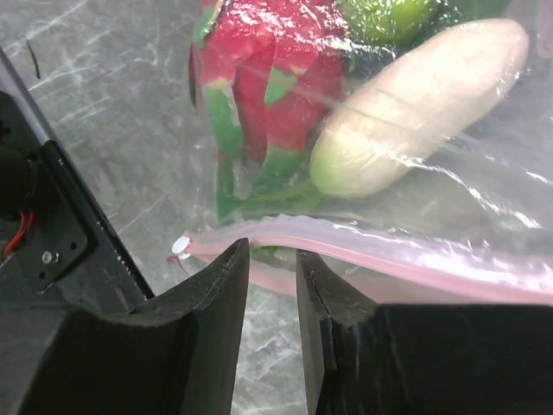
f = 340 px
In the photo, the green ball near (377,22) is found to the right of the gripper.
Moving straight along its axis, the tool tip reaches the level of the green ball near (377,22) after 12.0 cm.
